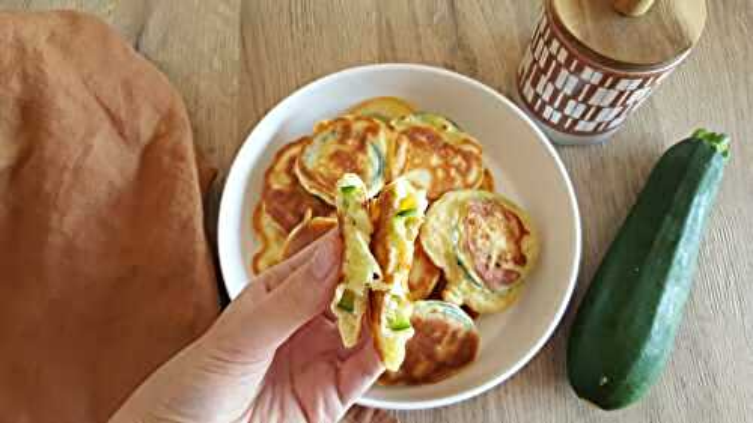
(1) What's the minimum gripper opening that fits around the whole zucchini seen at [646, 277]?
Solution: 5.5 cm.
(2) Ignore everything else; how wide is the plate rim seen at [464, 79]?
Solution: 22.5 cm.
(3) Length of the whole zucchini seen at [646, 277]?
Solution: 17.7 cm.
(4) Checking: how far is the whole zucchini seen at [646, 277] from my camera right now?
Solution: 68.5 cm.
(5) Distance of the white plate seen at [511, 173] relative to the whole zucchini seen at [646, 277]?
Solution: 12.5 cm.
(6) In this image, is the white plate seen at [511, 173] narrower than 30 cm?
Solution: Yes.
